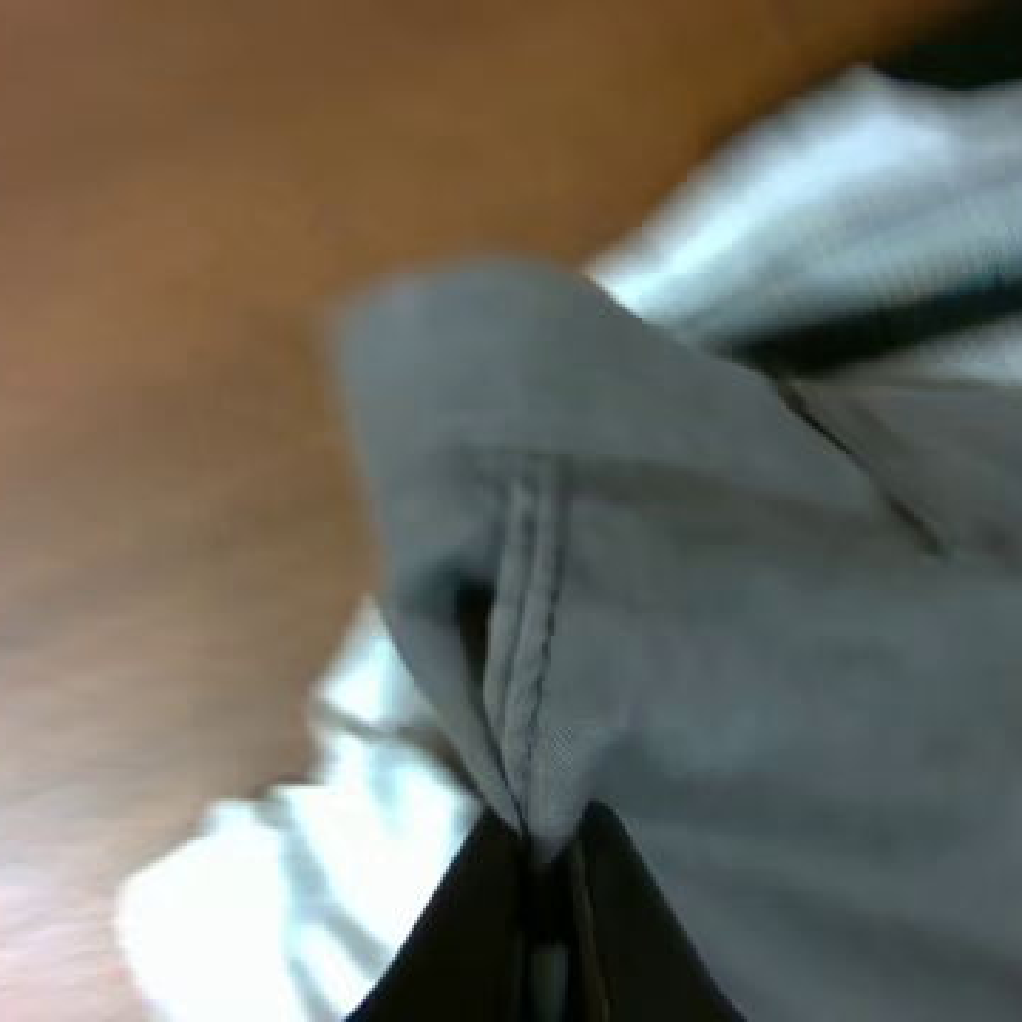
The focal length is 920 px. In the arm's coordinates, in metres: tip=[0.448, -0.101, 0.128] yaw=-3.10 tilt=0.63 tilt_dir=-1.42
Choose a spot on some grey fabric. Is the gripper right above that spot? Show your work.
Grey fabric: at (977, 691)
Where the gripper would land: (586, 763)
Offset right in the picture ≈ 0.103 m
Offset up in the picture ≈ 0.017 m
Picture right, in the arm's axes = (cos(yaw), sin(yaw)) = (cos(-3.10), sin(-3.10)) = (-0.999, -0.042)
Picture up, in the arm's axes = (-sin(yaw), cos(yaw)) = (0.042, -0.999)
Move = offset right × picture right + offset up × picture up = 0.103 × (-0.999, -0.042) + 0.017 × (0.042, -0.999) = (-0.102, -0.021) m
New position = tip + move = (0.448, -0.101) + (-0.102, -0.021) = (0.346, -0.122) m
Length of the move = √((-0.102)² + (-0.021)²) = 0.104 m
Lined up (within 0.02 m)? 0.104 ≥ 0.02, so no
